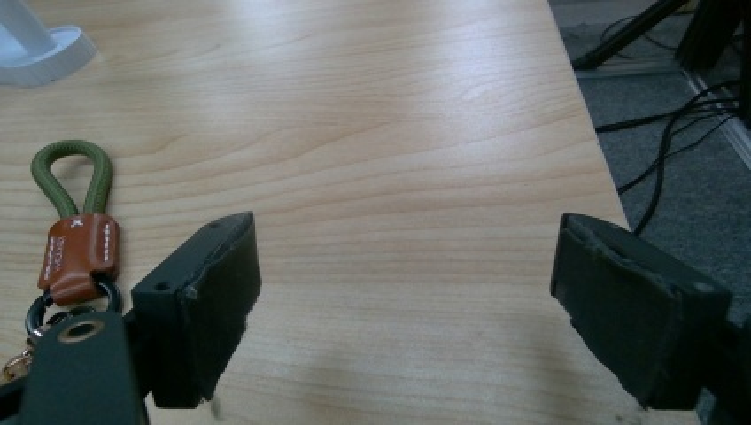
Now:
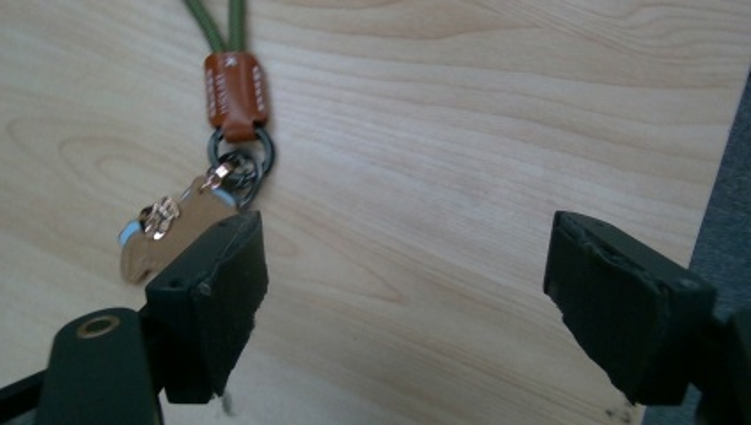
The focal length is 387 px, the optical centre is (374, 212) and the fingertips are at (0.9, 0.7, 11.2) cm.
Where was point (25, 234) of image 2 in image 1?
out of view
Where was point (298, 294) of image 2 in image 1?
out of view
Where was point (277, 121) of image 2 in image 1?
[127, 271]
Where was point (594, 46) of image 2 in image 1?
[441, 122]
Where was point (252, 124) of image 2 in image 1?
[91, 276]
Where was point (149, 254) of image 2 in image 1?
out of view
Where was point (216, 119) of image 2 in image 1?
[49, 280]
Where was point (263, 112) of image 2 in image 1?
[108, 262]
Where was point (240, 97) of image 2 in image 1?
[81, 252]
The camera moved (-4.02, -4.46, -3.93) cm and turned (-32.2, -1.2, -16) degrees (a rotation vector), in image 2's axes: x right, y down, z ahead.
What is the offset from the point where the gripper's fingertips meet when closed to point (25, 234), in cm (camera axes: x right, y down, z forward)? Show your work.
Match in image 1: out of view, so can't triangulate
Depth ≈ 17.5 cm
Right of the camera ≈ -16.0 cm
Down from the camera ≈ 1.0 cm
From the fingertips = (right, down, depth) - fingertips = (-16.0, 1.0, 17.5) - (0.9, 0.7, 11.2) = (-16.9, 0.3, 6.3) cm
Is that point where the fingertips would close? no
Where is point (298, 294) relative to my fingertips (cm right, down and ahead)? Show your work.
Match in image 1: out of view, so can't triangulate
Depth ≈ 16.3 cm
Right of the camera = (x - centre x) × depth / focal length = (298 - 374) × 16.3 / 387 = -3.2 cm
Down from the camera = (y - centre y) × depth / focal length = (294 - 212) × 16.3 / 387 = 3.5 cm
From the fingertips = (right, down, depth) - fingertips = (-3.2, 3.5, 16.3) - (0.9, 0.7, 11.2) = (-4.1, 2.8, 5.1) cm
Is that point where the fingertips would close? no
